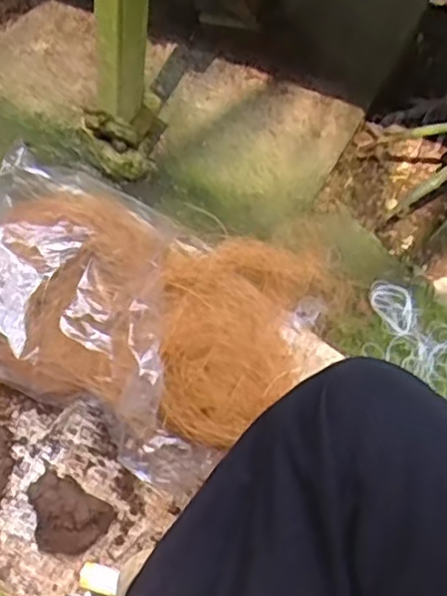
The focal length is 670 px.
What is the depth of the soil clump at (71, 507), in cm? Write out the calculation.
Endpoints: (28, 489), (100, 539)
Real size ≈ 9.1 cm
Size in the image = √((100 − 28)² + (539 − 489)²) = 88 px
Distance = focal length × real size / size in the image = 670 × 9.1 / 88 = 69.3 cm
